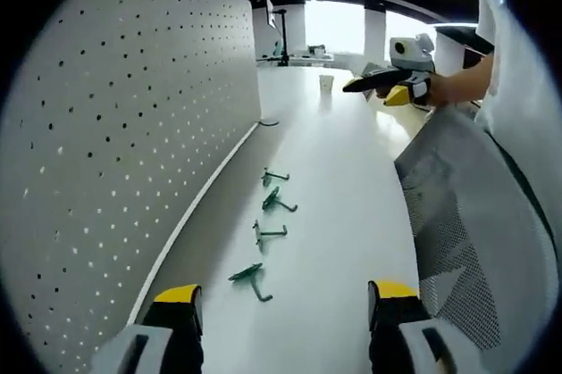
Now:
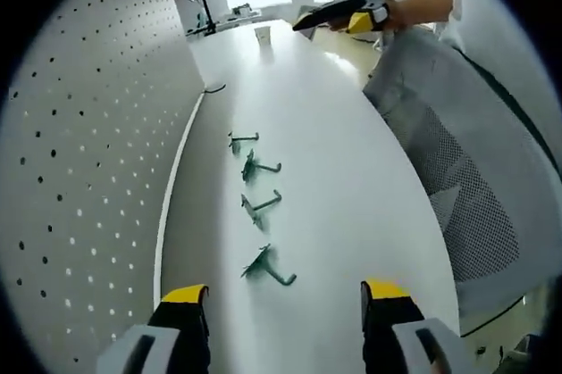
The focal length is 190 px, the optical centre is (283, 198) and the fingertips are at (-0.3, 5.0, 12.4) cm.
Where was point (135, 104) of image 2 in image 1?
[192, 111]
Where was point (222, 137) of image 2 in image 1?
[259, 167]
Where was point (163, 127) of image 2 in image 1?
[213, 141]
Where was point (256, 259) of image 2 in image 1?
[246, 270]
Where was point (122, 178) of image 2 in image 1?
[157, 181]
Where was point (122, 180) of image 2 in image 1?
[157, 182]
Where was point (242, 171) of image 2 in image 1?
[264, 201]
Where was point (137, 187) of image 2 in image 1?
[167, 191]
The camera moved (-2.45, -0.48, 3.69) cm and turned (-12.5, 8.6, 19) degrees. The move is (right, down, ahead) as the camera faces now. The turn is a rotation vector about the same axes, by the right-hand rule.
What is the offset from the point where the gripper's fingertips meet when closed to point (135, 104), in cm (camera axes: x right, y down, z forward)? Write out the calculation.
Same point in image 1: (192, 111)
Lens distortion: too large to triangulate
Depth by eye: about 16.4 cm
Right of the camera: about -19.1 cm
Down from the camera: about -12.0 cm
From the fingertips = (right, down, depth) - fingertips = (-19.1, -12.0, 16.4) - (-0.3, 5.0, 12.4) = (-18.8, -17.0, 4.0) cm
Between the fingers? no
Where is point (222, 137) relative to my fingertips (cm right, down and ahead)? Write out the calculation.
Same point in image 1: (259, 167)
Lens distortion: too large to triangulate
Depth by eye: about 29.2 cm
Right of the camera: about -10.3 cm
Down from the camera: about -10.2 cm
From the fingertips = (right, down, depth) - fingertips = (-10.3, -10.2, 29.2) - (-0.3, 5.0, 12.4) = (-10.0, -15.2, 16.8) cm
Between the fingers? no
